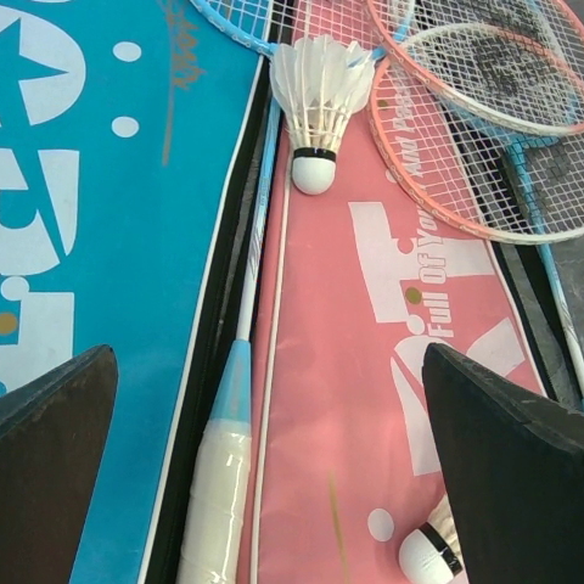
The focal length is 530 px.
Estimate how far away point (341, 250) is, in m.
0.33
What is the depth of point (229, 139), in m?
0.33
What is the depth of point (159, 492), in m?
0.24
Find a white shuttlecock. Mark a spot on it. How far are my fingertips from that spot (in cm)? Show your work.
Where the fingertips would meet: pixel (270, 359), depth ≈ 14.9 cm
White shuttlecock: pixel (320, 69), depth ≈ 30.3 cm
Ahead = object depth - fingertip depth = 30.3 - 14.9 = 15.4 cm
Right of the fingertips ≈ 2.7 cm
Down from the fingertips ≈ -14.8 cm
Straight-line distance = √(ahead² + right² + down²) = √(15.4² + 2.7² + (-14.8)²) = 21.5 cm
